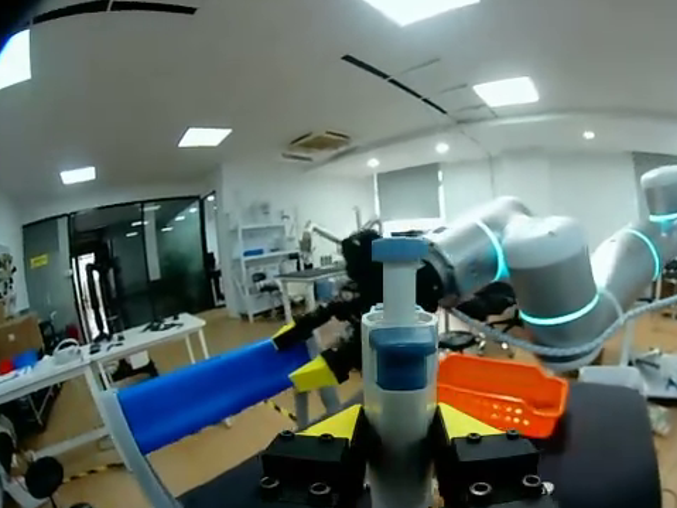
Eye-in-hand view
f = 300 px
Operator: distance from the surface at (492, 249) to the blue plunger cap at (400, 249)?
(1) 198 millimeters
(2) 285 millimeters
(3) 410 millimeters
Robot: (2)
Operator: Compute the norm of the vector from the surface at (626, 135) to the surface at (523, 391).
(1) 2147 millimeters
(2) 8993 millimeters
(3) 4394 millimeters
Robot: (3)
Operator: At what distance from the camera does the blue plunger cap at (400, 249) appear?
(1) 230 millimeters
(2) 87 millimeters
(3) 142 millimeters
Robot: (2)
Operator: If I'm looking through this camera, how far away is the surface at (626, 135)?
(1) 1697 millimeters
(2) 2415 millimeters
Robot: (2)
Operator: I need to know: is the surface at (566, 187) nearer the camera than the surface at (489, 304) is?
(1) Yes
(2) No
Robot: (2)
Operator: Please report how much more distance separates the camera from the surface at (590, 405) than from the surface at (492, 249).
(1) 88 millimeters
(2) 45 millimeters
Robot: (1)
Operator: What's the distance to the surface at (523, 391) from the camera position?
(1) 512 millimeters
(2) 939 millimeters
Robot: (1)
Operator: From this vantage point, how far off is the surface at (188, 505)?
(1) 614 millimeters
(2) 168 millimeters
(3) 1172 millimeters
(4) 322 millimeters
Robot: (4)
